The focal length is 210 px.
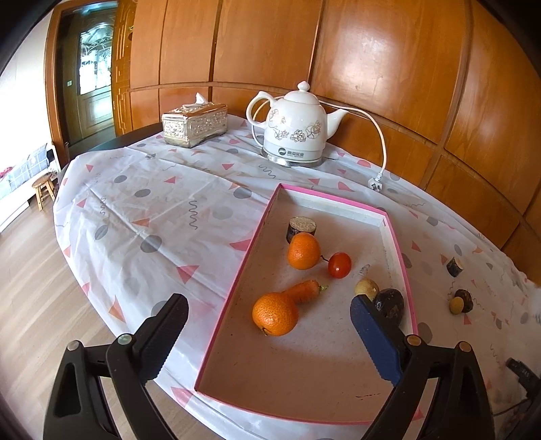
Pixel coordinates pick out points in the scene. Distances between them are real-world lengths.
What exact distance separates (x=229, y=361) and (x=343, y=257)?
0.526 feet

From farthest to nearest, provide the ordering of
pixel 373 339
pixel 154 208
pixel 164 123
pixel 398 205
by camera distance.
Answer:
pixel 164 123 > pixel 398 205 > pixel 154 208 > pixel 373 339

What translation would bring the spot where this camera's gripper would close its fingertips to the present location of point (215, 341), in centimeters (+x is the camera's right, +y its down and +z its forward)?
(-4.1, 4.7, 1.3)

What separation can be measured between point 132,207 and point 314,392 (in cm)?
35.1

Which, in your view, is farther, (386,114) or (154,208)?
(386,114)

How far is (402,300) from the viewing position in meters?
0.181

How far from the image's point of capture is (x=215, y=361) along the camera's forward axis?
14.8 centimetres

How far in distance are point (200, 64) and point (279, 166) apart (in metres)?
0.590

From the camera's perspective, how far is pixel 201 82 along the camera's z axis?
0.606 meters

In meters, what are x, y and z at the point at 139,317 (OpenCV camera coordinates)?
(-0.136, 0.085, 0.175)

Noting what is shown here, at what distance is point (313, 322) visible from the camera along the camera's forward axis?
189 millimetres

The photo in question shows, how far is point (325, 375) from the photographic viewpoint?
0.149 metres

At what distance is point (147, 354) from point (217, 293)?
0.471 feet

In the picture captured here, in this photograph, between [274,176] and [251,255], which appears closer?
[251,255]

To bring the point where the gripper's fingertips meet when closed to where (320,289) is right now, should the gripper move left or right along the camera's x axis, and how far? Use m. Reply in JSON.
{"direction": "right", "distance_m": 0.052}

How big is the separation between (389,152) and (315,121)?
0.227 meters

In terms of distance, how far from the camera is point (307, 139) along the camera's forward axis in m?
0.406

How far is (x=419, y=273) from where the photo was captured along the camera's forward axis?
25.9 centimetres

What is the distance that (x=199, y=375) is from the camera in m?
0.116

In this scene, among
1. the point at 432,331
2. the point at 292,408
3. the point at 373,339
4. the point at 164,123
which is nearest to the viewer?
the point at 373,339

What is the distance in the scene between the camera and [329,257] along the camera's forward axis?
0.256 metres

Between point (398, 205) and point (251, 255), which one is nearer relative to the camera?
point (251, 255)

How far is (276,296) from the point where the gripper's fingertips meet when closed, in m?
0.040

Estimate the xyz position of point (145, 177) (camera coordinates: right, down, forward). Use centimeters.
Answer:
(-25.4, -12.0, 36.2)

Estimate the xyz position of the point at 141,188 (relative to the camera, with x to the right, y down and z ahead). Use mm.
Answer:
(-241, -90, 332)

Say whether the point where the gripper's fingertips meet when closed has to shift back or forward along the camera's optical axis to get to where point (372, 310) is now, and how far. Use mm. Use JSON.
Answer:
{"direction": "back", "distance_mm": 41}

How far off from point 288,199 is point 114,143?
0.631m
